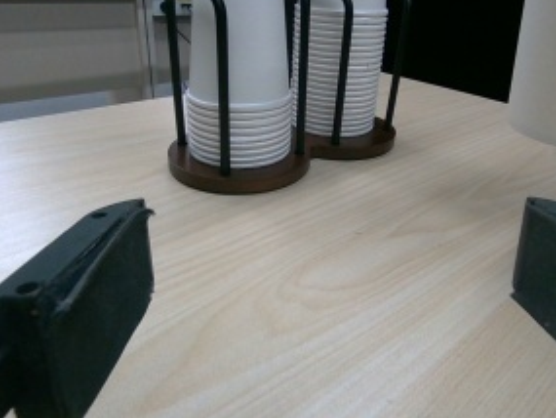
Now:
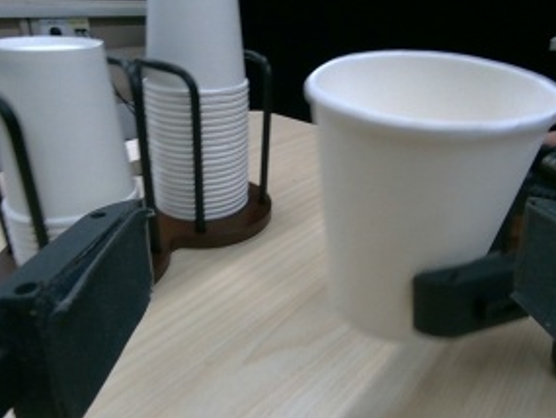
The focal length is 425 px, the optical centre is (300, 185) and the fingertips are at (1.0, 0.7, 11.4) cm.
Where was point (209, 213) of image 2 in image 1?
[344, 130]
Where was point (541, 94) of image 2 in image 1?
out of view
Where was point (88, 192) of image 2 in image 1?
[261, 86]
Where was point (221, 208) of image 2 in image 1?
[353, 126]
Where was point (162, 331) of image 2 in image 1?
[314, 210]
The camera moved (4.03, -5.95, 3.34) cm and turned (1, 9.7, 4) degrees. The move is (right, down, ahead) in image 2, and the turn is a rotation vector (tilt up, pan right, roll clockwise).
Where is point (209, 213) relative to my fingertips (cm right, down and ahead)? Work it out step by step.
Match in image 1: (344, 130)
Lens distortion: small
Corrected for the turn = (344, 130) rotated by (-1, -9.7, -4) degrees = (268, 137)
Disparity in y = 137 - 213 = -76 px
Pixels from centre = 137 - 185 = -48 px
Depth = (focal length * move down - pixels from centre * move ahead) / disparity = (425 * (-5.95) - (-48) * 3.34) / (-76) = (-2528.75 - (-160.32)) / (-76) = -2368.43 / (-76) = 31.2 cm
Right of the camera = (x - centre x) * depth / focal length = (209 - 300) * 31.2 / 425 = -6.7 cm
Down from the camera = (y - centre y) * depth / focal length = (213 - 185) * 31.2 / 425 = 2.1 cm
Offset = (right, down, depth) - fingertips = (-6.7, 2.1, 31.2) - (1.0, 0.7, 11.4) = (-7.7, 1.4, 19.8) cm
Between the fingers? no
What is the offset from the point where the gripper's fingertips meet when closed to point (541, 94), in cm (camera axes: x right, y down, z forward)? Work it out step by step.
Match in image 1: out of view, so can't triangulate
Depth: about 14.2 cm
Right of the camera = (x - centre x) * depth / focal length = (541 - 300) * 14.2 / 425 = 8.1 cm
Down from the camera = (y - centre y) * depth / focal length = (94 - 185) * 14.2 / 425 = -3.0 cm
Offset = (right, down, depth) - fingertips = (8.1, -3.0, 14.2) - (1.0, 0.7, 11.4) = (7.1, -3.7, 2.8) cm
Between the fingers? no
